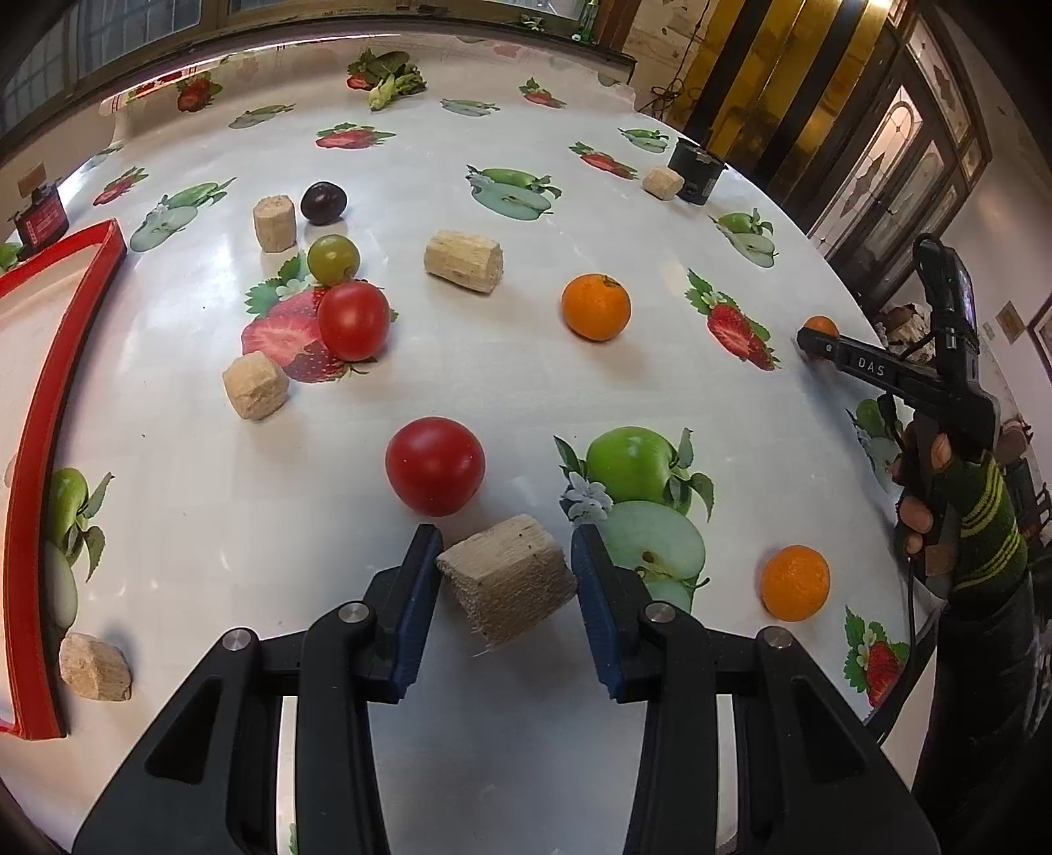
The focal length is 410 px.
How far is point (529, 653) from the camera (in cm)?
12.1
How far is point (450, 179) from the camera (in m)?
0.263
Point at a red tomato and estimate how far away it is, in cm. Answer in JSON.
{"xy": [434, 466], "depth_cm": 12.0}
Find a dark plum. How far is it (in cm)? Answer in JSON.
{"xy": [323, 203], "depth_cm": 19.4}
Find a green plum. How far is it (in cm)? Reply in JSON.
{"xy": [332, 257], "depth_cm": 16.8}
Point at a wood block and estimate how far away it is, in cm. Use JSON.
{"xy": [510, 585], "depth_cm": 10.2}
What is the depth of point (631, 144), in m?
0.440
